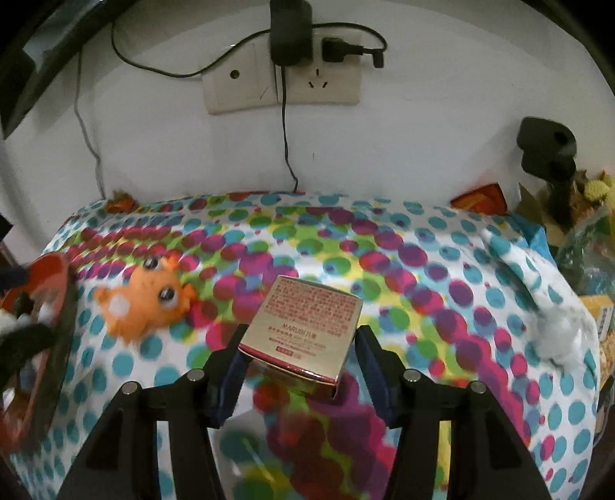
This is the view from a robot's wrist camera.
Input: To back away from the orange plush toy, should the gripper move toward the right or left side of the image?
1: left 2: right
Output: 2
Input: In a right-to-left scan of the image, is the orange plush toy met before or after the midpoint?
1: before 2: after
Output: 2
